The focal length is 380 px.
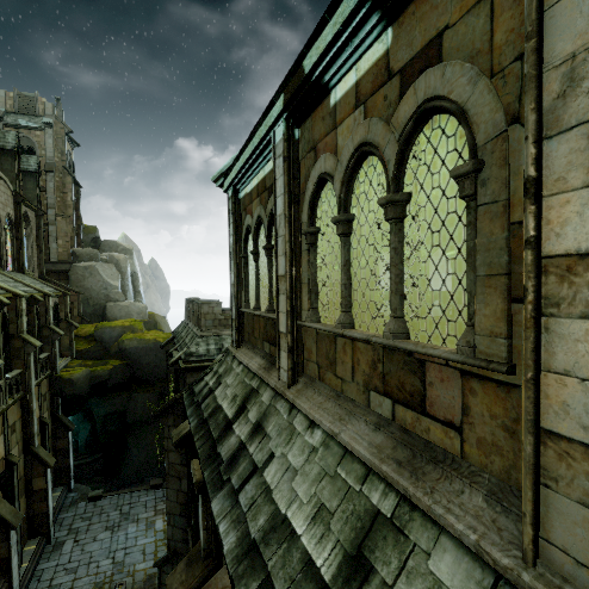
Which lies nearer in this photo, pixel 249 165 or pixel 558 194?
pixel 558 194

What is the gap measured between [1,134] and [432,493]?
131ft

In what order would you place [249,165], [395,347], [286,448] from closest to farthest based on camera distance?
[395,347] → [286,448] → [249,165]

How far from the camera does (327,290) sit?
515cm

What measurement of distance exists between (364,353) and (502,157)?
2184mm

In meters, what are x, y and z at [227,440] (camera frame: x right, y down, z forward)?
(-1.07, 2.34, 6.08)

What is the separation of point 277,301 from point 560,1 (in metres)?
4.68

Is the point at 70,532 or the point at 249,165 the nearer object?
the point at 249,165

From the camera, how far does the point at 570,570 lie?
1.74 meters

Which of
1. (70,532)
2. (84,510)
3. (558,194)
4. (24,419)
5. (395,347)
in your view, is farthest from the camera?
(84,510)

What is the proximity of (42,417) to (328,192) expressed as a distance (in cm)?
2740

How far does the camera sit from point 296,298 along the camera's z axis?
546 centimetres

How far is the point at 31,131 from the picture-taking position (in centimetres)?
3983

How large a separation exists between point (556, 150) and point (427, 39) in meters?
1.63

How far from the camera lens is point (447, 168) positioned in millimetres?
11007

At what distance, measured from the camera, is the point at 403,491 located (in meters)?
2.81

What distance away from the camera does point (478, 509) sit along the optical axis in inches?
91.1

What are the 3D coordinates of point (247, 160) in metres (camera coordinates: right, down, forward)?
(-0.88, -2.53, 7.33)

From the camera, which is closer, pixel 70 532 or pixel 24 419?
pixel 24 419

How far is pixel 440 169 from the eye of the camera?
36.0ft

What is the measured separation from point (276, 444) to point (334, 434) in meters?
1.19

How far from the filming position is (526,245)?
1.90m

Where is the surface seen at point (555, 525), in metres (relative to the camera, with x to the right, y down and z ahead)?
(1.29, 1.14, 1.81)
